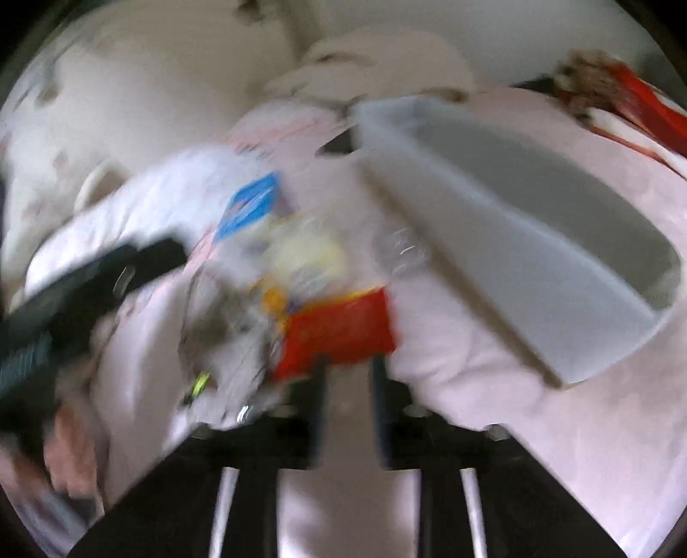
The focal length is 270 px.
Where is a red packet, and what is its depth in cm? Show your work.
Position in the image: (339, 335)
Opposite edges: (281, 346), (391, 319)
Apparent size = √((391 − 281)² + (346 − 319)²) = 113 px
Physical size ≈ 8.2 cm
Depth = focal length × physical size / apparent size = 270 × 8.2 / 113 = 19.6 cm
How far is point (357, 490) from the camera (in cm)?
13.2
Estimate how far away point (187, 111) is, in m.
0.53
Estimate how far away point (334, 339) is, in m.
0.18
